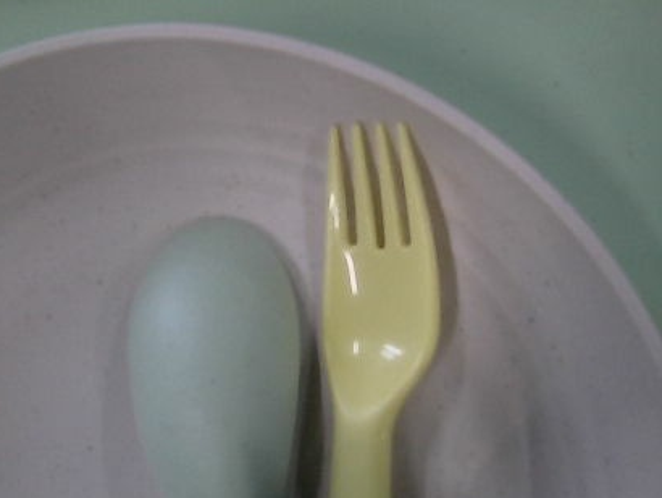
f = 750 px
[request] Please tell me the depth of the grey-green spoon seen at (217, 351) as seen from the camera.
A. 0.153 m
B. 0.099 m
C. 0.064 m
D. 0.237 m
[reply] A
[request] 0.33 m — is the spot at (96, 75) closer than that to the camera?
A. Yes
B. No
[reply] A
